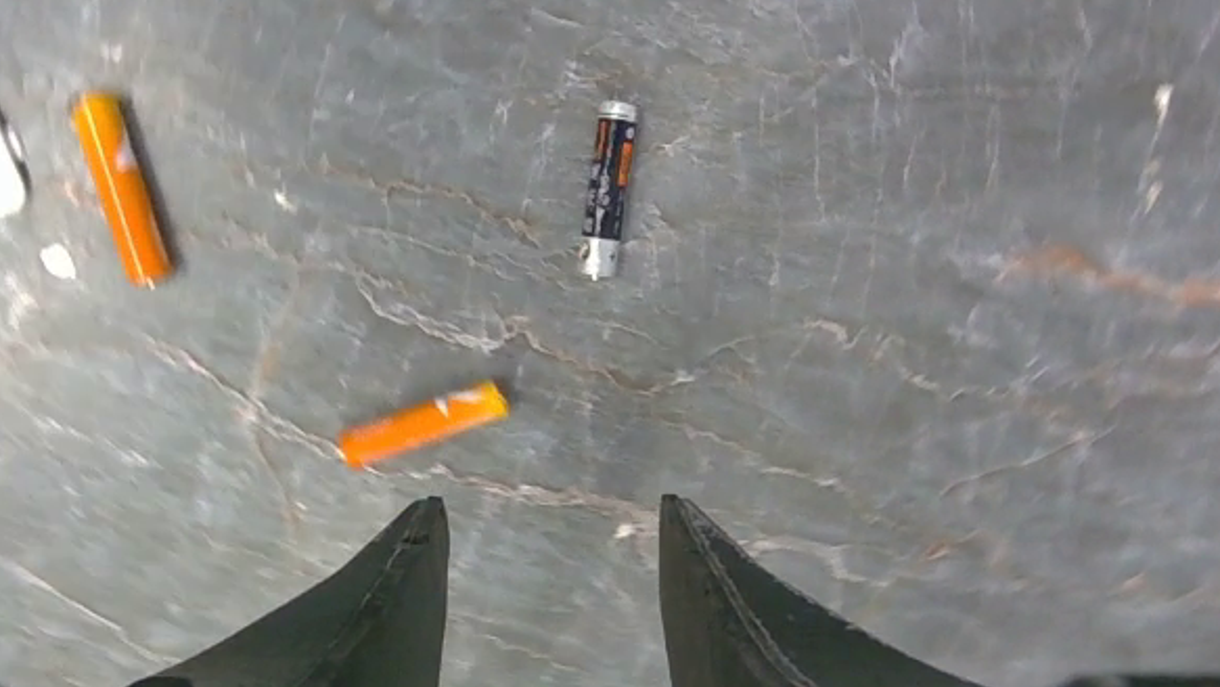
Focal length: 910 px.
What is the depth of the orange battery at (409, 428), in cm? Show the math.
Actual span ≈ 4.4 cm
Opposite edges: (342, 452), (502, 397)
Apparent span = √((502 − 342)² + (452 − 397)²) = 169 px
Distance from the camera = focal length × actual span ÷ apparent span = 910 × 4.4 ÷ 169 = 23.7 cm
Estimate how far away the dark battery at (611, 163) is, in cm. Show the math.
Actual span ≈ 4.2 cm
Opposite edges: (595, 277), (620, 103)
Apparent span = √((620 − 595)² + (277 − 103)²) = 176 px
Distance from the camera = focal length × actual span ÷ apparent span = 910 × 4.2 ÷ 176 = 21.7 cm
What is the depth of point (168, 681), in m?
0.076
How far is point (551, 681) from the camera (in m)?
0.259
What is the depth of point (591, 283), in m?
0.234
